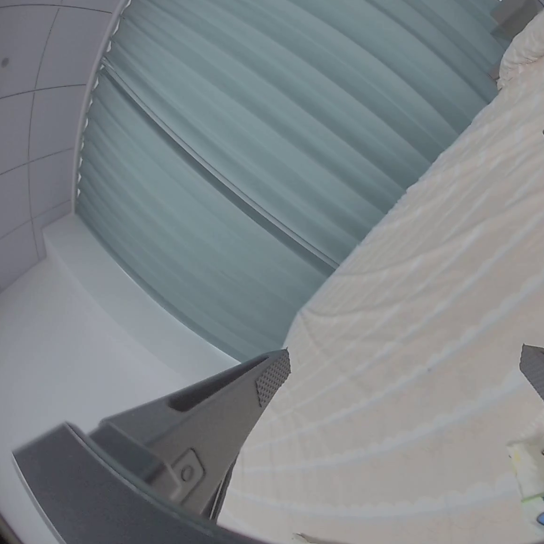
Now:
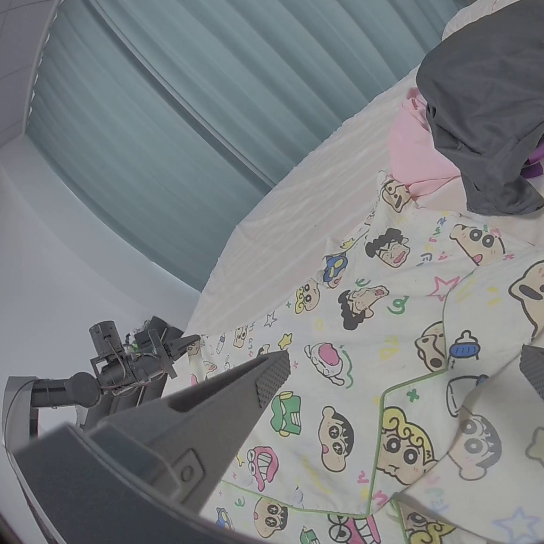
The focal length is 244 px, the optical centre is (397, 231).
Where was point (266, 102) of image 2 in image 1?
[319, 177]
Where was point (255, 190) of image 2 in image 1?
[317, 271]
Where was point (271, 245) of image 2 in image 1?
[351, 374]
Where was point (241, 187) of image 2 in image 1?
[301, 268]
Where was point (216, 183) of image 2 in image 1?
[274, 266]
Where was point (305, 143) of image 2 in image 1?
[368, 218]
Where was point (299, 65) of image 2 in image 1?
[349, 134]
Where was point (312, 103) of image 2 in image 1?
[368, 172]
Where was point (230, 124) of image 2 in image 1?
[283, 204]
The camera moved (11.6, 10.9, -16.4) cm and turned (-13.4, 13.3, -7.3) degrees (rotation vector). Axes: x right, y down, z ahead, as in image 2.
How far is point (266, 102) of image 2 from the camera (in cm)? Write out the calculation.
Same point in image 1: (319, 177)
Lens distortion: too large to triangulate
Estimated depth ≈ 119.3 cm
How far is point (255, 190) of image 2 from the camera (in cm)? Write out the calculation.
Same point in image 1: (317, 271)
Lens distortion: too large to triangulate
Estimated depth ≈ 149.8 cm
